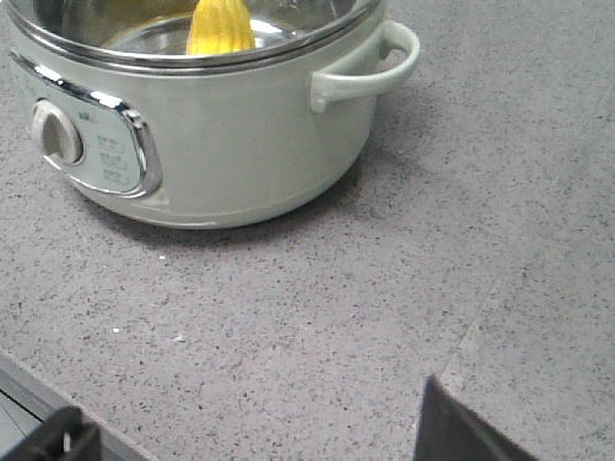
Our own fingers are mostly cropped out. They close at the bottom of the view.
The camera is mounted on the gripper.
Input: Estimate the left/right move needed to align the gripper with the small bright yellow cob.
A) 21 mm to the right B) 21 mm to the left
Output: B
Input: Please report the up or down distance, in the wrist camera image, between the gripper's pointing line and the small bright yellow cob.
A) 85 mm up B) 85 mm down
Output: A
